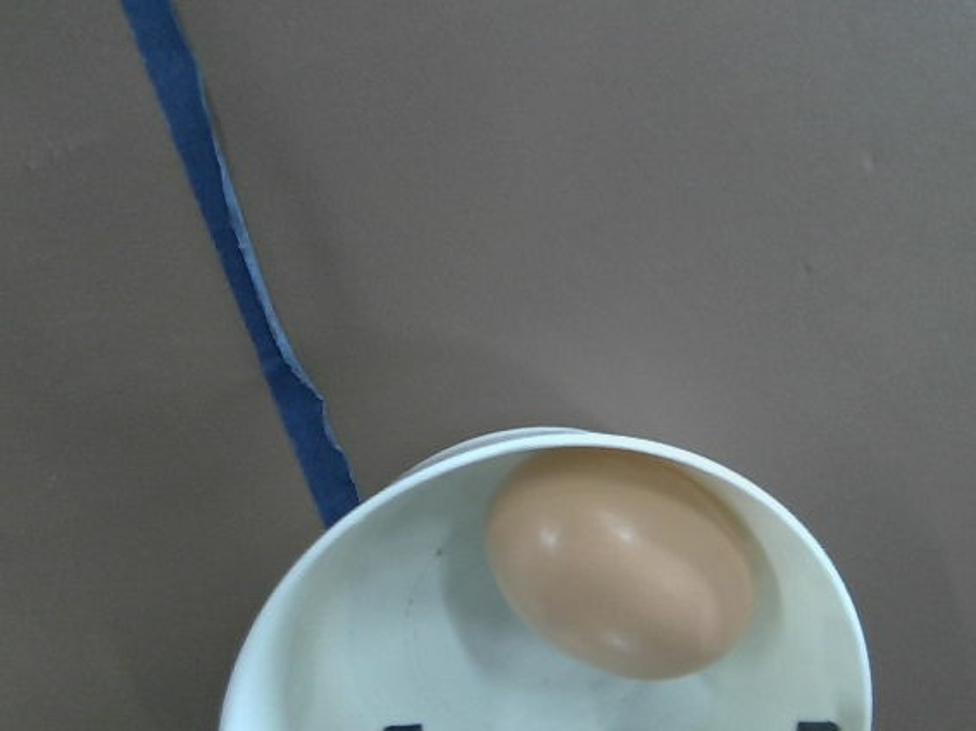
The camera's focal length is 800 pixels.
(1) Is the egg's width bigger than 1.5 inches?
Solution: yes
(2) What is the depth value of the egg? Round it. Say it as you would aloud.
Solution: six inches
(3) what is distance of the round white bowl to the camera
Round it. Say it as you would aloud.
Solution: seven inches
